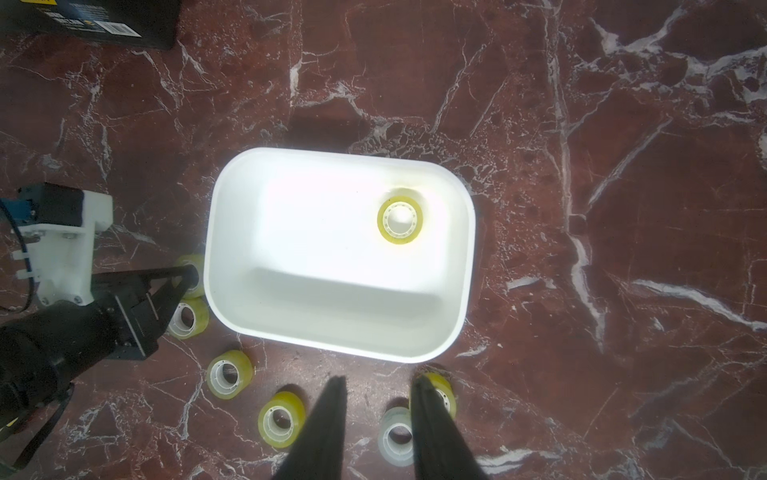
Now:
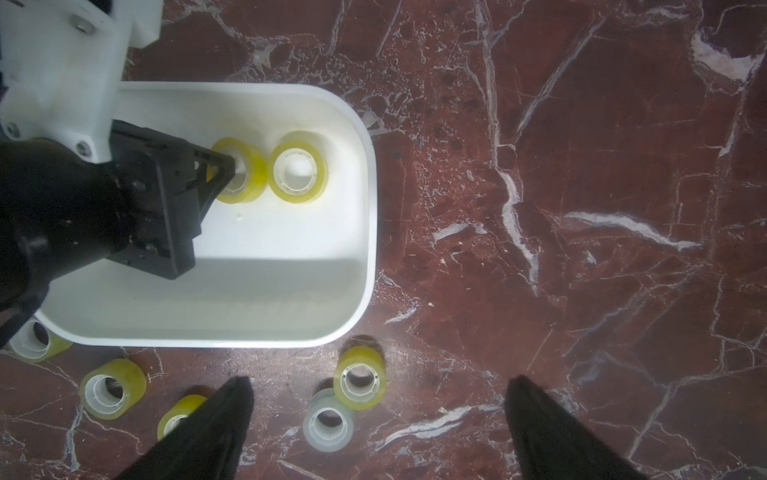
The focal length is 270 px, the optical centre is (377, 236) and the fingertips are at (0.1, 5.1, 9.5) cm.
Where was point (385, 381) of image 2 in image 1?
[453, 409]
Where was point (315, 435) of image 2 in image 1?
[387, 448]
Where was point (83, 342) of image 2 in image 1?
[231, 327]
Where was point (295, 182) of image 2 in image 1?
[396, 227]
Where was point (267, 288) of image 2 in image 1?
[362, 309]
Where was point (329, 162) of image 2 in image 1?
[426, 215]
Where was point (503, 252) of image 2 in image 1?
[571, 307]
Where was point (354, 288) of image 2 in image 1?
[439, 321]
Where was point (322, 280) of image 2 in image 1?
[408, 310]
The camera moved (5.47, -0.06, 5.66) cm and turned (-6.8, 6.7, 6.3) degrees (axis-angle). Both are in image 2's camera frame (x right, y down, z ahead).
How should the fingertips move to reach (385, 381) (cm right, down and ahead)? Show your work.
Match in image 1: (453, 409)
Lens distortion: small
Without the rotation = (453, 409) rotated by (6.8, -6.7, -6.3) degrees = (431, 356)
Disparity in x = 431 - 385 = 46 px
Pixels from centre = 431 - 377 = 54 px
Depth = (focal length * move right - pixels from centre * move ahead) / disparity = (270 * 5.47 - 54 * 5.66) / 46 = (1476.9 - 305.64) / 46 = 1171.26 / 46 = 25.5 cm
Right of the camera: about 0.8 cm
Down from the camera: about 12.8 cm
Offset = (right, down, depth) - fingertips = (0.8, 12.8, 25.5) - (0.1, 5.1, 9.5) = (0.7, 7.7, 16.0) cm
Is that point where the fingertips would close? no
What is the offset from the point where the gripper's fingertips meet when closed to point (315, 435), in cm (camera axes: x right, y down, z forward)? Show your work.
Match in image 1: (387, 448)
Lens distortion: small
Without the rotation = (387, 448) rotated by (6.8, -6.7, -6.3) degrees = (376, 400)
Disparity in x = 376 - 315 = 61 px
Pixels from centre = 376 - 377 = -1 px
Depth = (focal length * move right - pixels from centre * move ahead) / disparity = (270 * 5.47 - (-1) * 5.66) / 61 = (1476.9 - (-5.66)) / 61 = 1482.56 / 61 = 24.3 cm
Right of the camera: about -5.6 cm
Down from the camera: about 16.7 cm
Offset = (right, down, depth) - fingertips = (-5.6, 16.7, 24.3) - (0.1, 5.1, 9.5) = (-5.7, 11.6, 14.8) cm
Is that point where the fingertips would close? no
